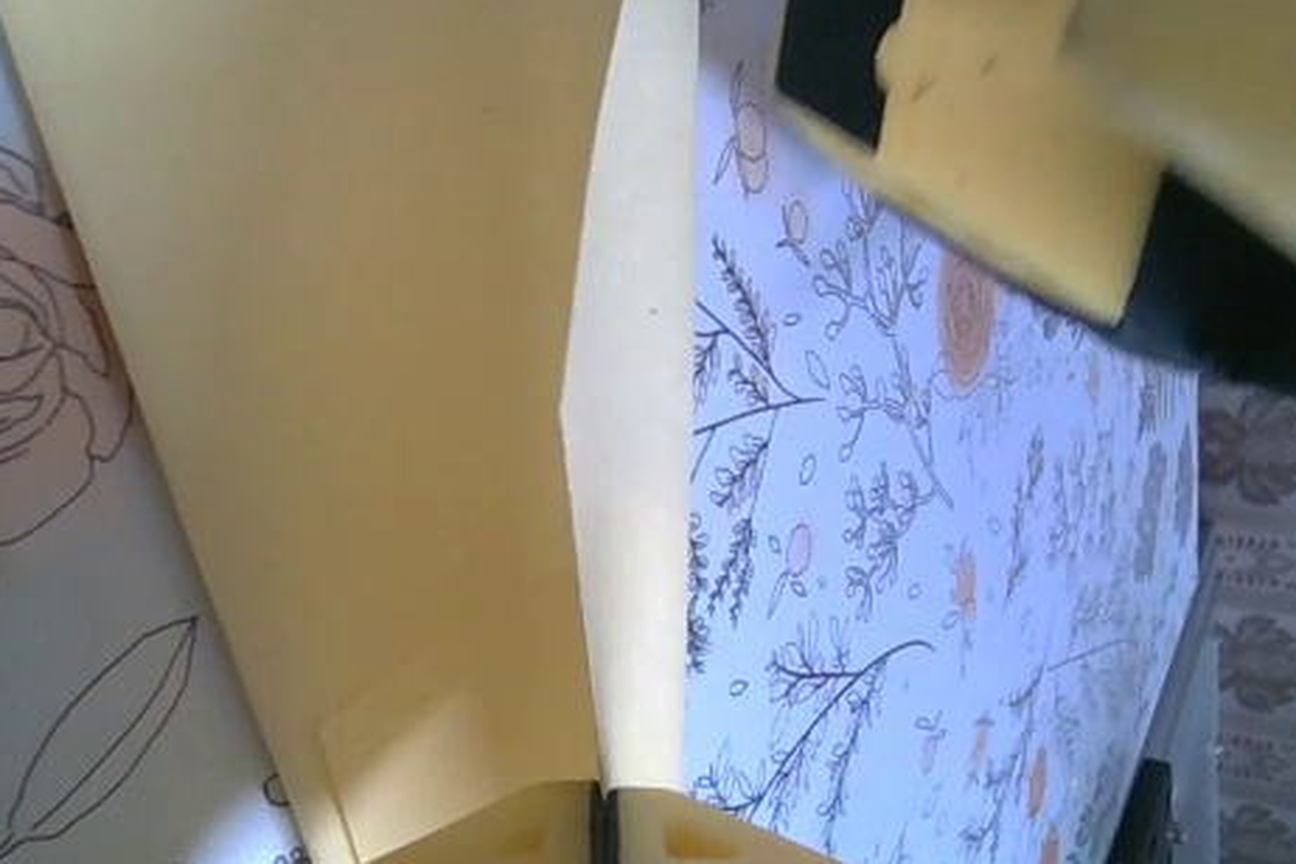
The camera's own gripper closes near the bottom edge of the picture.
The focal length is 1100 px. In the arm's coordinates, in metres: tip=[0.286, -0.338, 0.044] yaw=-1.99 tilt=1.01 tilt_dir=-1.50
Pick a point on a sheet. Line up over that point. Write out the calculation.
Sheet: at (943, 489)
Spot straight below the gripper: (411, 789)
Error right in the image ≈ 0.170 m
Error up in the image ≈ 0.016 m
Image right, in the arm's axes = (cos(yaw), sin(yaw)) = (cos(-1.99), sin(-1.99)) = (-0.407, -0.913)
Image up, in the arm's axes = (-sin(yaw), cos(yaw)) = (0.913, -0.407)
Move = error right · image right + error up · image up = 0.170 · (-0.407, -0.913) + 0.016 · (0.913, -0.407) = (-0.055, -0.162) m
Target = tip + move = (0.286, -0.338) + (-0.055, -0.162) = (0.231, -0.500) m
Length of the move = √((-0.055)² + (-0.162)²) = 0.171 m
Lined up before moving (within 0.02 m)? 0.171 ≥ 0.02, so no
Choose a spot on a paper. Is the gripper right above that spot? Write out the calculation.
Paper: at (312, 4)
Spot straight below the gripper: (411, 789)
Error right in the image ≈ -0.011 m
Error up in the image ≈ 0.073 m
Image right, in the arm's axes = (cos(yaw), sin(yaw)) = (cos(-1.99), sin(-1.99)) = (-0.407, -0.913)
Image up, in the arm's axes = (-sin(yaw), cos(yaw)) = (0.913, -0.407)
Move = error right · image right + error up · image up = -0.011 · (-0.407, -0.913) + 0.073 · (0.913, -0.407) = (0.071, -0.020) m
Target = tip + move = (0.286, -0.338) + (0.071, -0.020) = (0.357, -0.358) m
Length of the move = √(0.071² + (-0.020)²) = 0.074 m
Lined up (within 0.02 m)? 0.074 ≥ 0.02, so no
